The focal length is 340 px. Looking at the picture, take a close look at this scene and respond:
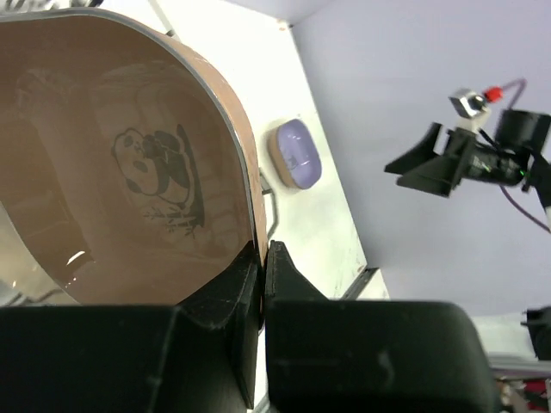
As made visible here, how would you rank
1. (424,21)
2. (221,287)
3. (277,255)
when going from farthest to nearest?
(424,21) → (277,255) → (221,287)

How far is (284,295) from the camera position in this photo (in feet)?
0.276

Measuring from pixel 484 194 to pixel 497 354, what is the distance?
0.386 meters

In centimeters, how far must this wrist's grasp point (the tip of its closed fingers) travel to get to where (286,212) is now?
53.6

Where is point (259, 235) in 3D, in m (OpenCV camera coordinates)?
(-0.007, 0.009, 0.123)

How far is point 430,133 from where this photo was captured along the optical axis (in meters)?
0.575

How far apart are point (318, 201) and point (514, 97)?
0.477 m

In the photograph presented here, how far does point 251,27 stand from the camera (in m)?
0.728

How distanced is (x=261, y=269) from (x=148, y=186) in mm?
111

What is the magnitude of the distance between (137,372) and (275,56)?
84.3cm

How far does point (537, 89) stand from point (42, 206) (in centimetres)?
87.6

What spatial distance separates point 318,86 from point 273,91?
0.795 ft

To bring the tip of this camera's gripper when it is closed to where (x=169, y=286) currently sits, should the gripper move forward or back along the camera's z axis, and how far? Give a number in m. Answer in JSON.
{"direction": "forward", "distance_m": 0.043}

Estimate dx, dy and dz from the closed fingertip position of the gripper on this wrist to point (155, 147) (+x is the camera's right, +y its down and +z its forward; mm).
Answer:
(-60, -51, 32)

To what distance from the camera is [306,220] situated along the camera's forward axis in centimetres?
73.9

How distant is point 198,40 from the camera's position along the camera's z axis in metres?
0.586

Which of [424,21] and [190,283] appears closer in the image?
[190,283]

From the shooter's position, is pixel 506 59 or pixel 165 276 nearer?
pixel 165 276

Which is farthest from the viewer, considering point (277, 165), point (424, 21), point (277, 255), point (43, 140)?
point (424, 21)

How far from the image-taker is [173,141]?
6.96 inches

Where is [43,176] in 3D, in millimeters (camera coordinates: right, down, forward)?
(-132, -19, 187)

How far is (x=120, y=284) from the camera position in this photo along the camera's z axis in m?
0.195

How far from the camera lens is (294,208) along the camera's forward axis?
28.00 inches

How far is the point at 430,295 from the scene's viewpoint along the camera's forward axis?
0.933m

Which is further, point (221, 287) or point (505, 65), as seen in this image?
point (505, 65)

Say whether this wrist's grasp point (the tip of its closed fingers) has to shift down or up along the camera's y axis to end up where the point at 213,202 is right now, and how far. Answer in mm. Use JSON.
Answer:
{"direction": "up", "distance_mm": 21}

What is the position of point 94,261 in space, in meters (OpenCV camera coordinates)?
(-0.111, 0.030, 0.202)
